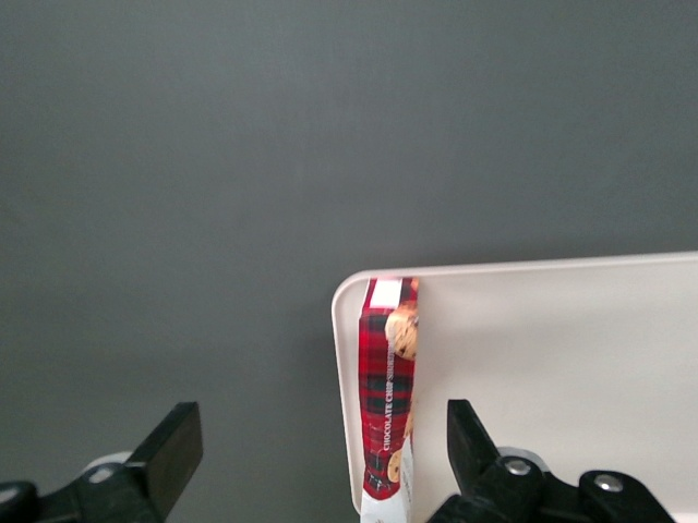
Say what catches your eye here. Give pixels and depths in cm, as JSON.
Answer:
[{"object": "plaid box", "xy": [392, 402], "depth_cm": 29.5}, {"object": "tray", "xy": [566, 361], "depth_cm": 38.4}]

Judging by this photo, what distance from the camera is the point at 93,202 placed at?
369mm

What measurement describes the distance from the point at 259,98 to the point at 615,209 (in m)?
0.306

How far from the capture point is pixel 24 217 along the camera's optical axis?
1.236 ft

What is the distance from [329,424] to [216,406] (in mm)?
115

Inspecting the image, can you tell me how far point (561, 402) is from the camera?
397 millimetres

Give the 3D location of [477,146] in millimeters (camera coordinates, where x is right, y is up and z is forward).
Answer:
(101, 97, 339)

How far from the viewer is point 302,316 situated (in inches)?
15.34

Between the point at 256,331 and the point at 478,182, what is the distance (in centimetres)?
23.8

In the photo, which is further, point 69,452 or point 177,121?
point 69,452

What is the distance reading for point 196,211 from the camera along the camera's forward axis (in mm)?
367

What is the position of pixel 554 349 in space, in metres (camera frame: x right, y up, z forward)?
(0.183, -0.074, 0.381)

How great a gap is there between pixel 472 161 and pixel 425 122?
50 millimetres

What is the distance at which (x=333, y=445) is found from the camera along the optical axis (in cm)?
42.6

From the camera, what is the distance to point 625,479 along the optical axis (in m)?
0.094

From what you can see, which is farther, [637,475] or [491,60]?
[637,475]

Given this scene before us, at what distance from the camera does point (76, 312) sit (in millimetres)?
398

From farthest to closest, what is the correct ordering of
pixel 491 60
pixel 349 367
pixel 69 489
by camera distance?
1. pixel 349 367
2. pixel 491 60
3. pixel 69 489
